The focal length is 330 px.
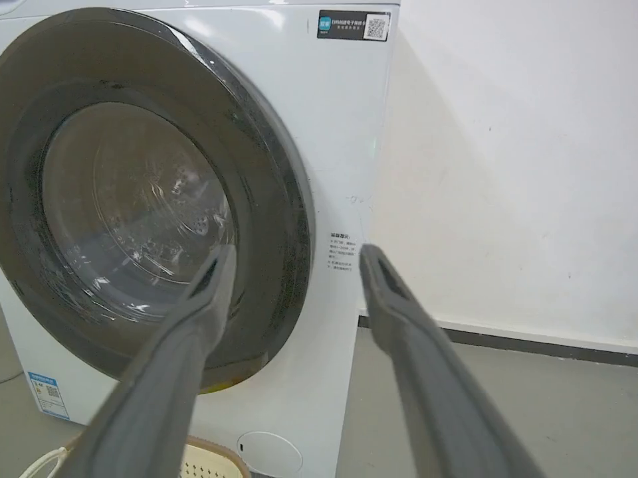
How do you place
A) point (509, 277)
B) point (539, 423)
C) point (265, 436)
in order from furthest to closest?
1. point (509, 277)
2. point (539, 423)
3. point (265, 436)

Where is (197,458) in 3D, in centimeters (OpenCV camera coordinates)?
(-18.8, 34.1, 48.8)

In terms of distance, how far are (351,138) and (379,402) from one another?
26.23 inches

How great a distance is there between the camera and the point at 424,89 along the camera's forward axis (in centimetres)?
77.5

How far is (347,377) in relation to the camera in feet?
1.501

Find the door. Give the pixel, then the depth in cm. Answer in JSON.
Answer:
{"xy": [272, 200], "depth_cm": 33.7}

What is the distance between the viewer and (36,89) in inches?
13.55

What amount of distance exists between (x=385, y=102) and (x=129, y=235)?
41.6 cm

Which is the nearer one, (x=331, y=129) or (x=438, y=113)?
(x=331, y=129)

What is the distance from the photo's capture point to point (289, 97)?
13.39 inches

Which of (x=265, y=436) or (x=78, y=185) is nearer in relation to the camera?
(x=78, y=185)

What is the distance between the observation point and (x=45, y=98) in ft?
1.157

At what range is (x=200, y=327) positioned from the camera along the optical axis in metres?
0.081

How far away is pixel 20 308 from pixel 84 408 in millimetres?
227

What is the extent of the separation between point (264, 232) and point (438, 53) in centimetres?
65.4

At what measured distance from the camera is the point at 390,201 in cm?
88.2

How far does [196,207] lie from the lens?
44.9cm

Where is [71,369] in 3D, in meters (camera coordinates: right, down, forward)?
(-0.447, 0.237, 0.548)
